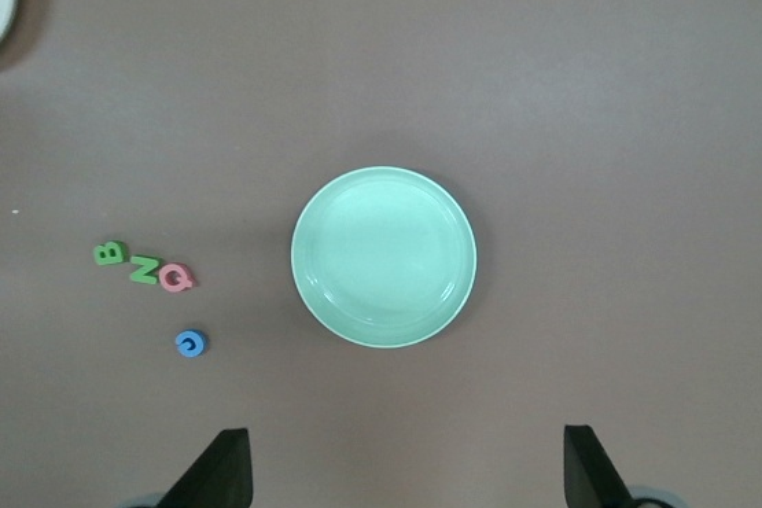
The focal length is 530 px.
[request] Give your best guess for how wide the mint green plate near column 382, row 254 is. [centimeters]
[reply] 19.6 cm
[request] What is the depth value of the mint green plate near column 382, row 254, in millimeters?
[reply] 589 mm
